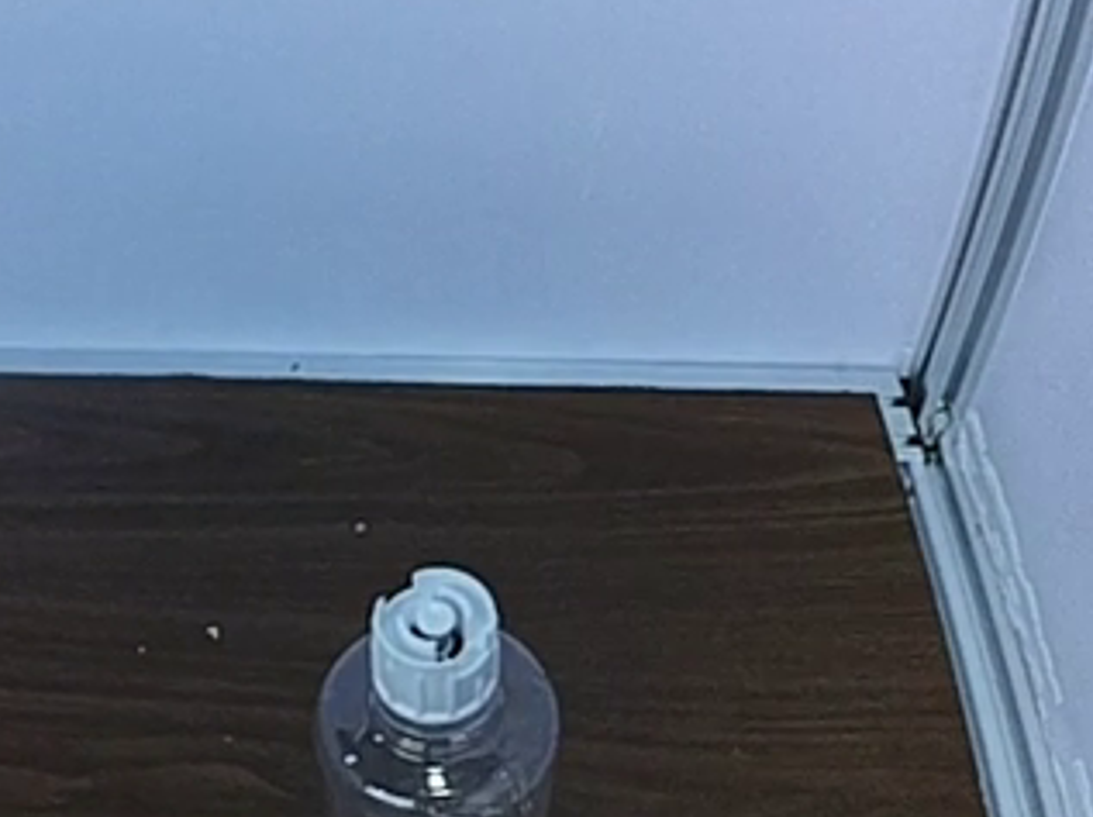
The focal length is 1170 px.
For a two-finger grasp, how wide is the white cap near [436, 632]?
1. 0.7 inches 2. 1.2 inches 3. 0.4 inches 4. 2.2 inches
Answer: 2.
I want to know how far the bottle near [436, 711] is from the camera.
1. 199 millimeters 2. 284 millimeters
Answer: 2.
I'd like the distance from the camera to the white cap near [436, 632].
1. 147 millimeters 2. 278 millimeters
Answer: 2.
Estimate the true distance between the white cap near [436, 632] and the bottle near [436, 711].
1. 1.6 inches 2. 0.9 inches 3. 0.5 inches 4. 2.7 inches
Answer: 2.
